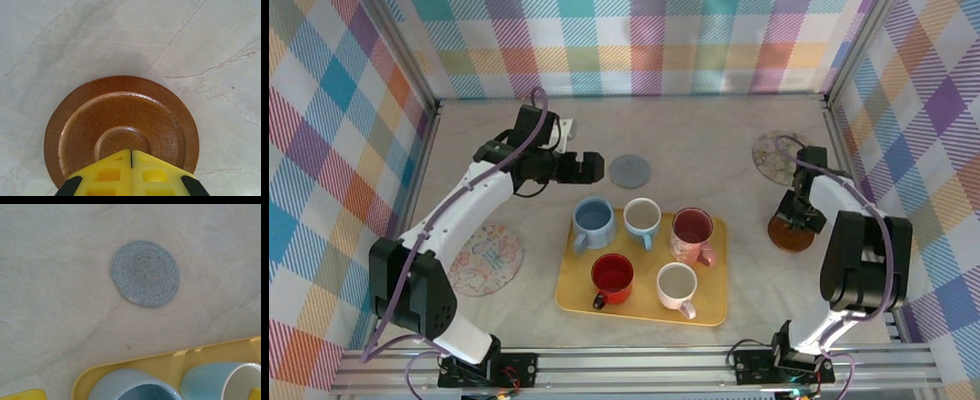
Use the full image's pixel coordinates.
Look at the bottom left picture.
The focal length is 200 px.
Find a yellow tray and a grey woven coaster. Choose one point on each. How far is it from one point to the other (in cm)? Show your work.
Yellow tray: pixel (214, 353), depth ≈ 32.2 cm
Grey woven coaster: pixel (145, 273), depth ≈ 29.7 cm
Gap across the image ≈ 16.7 cm
Depth gap = 32.2 - 29.7 = 2.5 cm
Total distance = sqrt(gap across the image^2 + depth gap^2) = sqrt(16.7^2 + 2.5^2) = 16.9 cm
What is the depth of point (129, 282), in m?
0.287
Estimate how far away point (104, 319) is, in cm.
27.3
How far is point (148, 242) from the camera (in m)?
0.307
